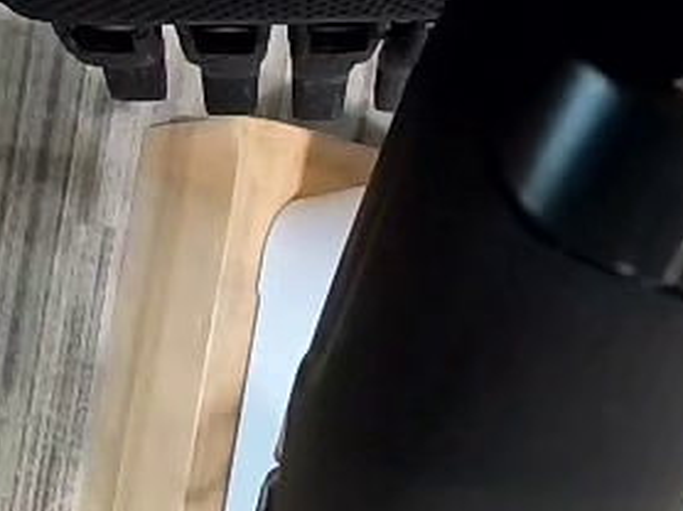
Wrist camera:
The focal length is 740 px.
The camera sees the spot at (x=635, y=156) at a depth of 0.063 m.
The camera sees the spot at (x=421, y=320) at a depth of 0.082 m.
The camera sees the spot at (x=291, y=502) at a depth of 0.109 m.
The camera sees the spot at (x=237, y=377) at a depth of 0.525 m.
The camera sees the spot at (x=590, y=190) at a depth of 0.066 m.
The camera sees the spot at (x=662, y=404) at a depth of 0.078 m.
